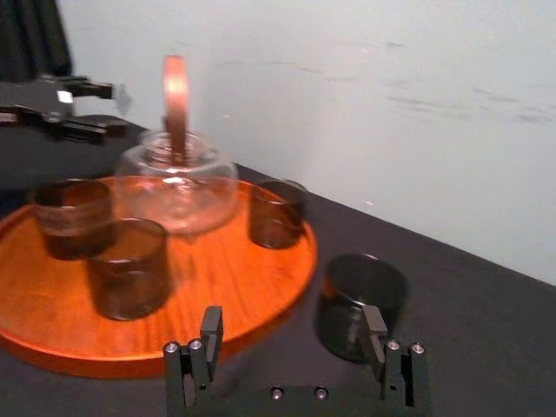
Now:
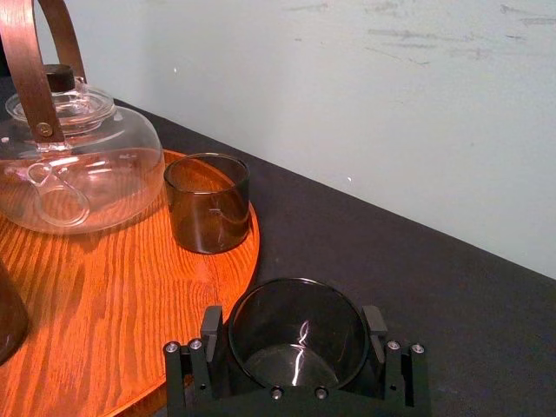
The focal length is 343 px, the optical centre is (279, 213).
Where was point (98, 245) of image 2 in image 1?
[195, 241]
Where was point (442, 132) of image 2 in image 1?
[439, 168]
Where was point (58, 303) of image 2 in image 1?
[182, 275]
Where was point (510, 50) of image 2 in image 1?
[482, 116]
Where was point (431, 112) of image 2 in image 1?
[431, 154]
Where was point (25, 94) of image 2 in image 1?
[172, 135]
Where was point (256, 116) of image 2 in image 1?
[295, 154]
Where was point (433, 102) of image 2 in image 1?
[433, 147]
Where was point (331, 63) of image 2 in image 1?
[358, 118]
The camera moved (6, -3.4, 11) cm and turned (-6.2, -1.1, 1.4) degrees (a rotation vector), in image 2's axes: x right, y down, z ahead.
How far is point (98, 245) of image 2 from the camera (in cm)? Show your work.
Same point in image 1: (195, 241)
Lens distortion: small
Without the rotation = (195, 241) rotated by (6.2, 1.1, -1.4) degrees = (202, 206)
Disparity in x = 202 - 98 = 104 px
Pixels from centre = 202 - 279 = -77 px
Depth = (focal length * move right - pixels from centre * move ahead) / disparity = (343 * 6 - (-77) * 11) / 104 = (2058 - (-847)) / 104 = 2905 / 104 = 27.9 cm
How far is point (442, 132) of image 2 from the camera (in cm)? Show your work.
Same point in image 1: (439, 168)
Lens distortion: small
Without the rotation = (439, 168) rotated by (6.2, 1.1, -1.4) degrees = (449, 125)
Disparity in x = 449 - 442 = 7 px, too small to triangulate
Depth ≈ 29.5 cm
